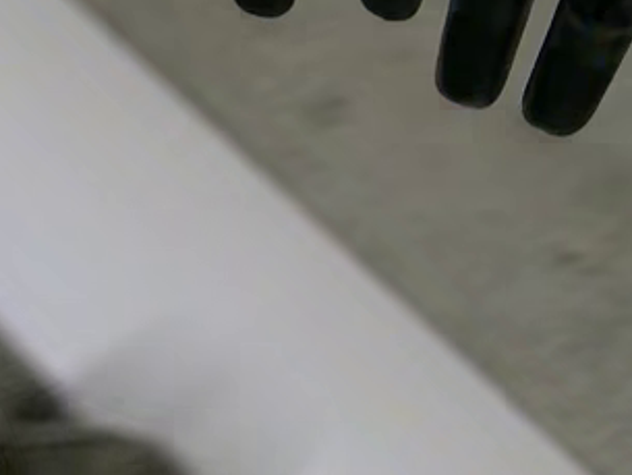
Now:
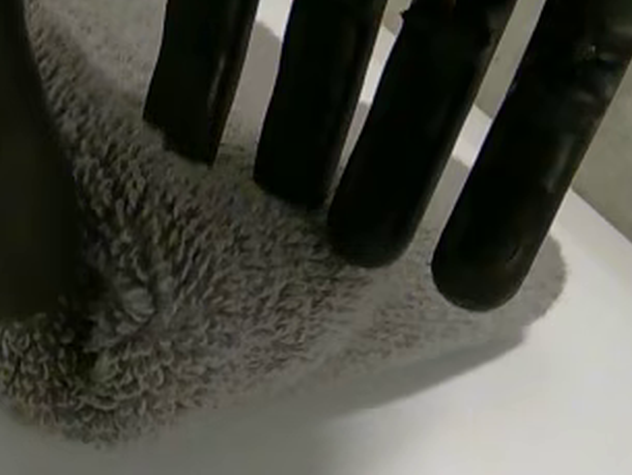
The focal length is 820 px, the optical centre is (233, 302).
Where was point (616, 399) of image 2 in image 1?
[74, 274]
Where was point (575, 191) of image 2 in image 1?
[141, 64]
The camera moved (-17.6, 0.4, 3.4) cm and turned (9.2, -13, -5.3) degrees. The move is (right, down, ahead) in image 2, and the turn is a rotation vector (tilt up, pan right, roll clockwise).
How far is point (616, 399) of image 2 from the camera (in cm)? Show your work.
In image 1: (74, 274)
Lens distortion: small
Without the rotation = (74, 274) rotated by (-9.2, 13, 5.3) degrees = (259, 400)
Parallax in x = 259 − 616 = -357 px
Pixels from centre = 259 − 233 = 26 px
Depth = (focal length × move right − pixels from centre × move ahead) / parallax = (820 × (-17.6) − 26 × 3.4) / (-357) = (-14432 − 88.4) / (-357) = -14520.4 / (-357) = 40.7 cm
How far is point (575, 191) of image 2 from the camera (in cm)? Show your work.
In image 1: (141, 64)
Lens distortion: small
Without the rotation = (141, 64) rotated by (-9.2, 13, 5.3) degrees = (344, 203)
Parallax in x = 344 − 575 = -231 px
Pixels from centre = 344 − 233 = 111 px
Depth = (focal length × move right − pixels from centre × move ahead) / parallax = (820 × (-17.6) − 111 × 3.4) / (-231) = (-14432 − 377.4) / (-231) = -14809.4 / (-231) = 64.1 cm
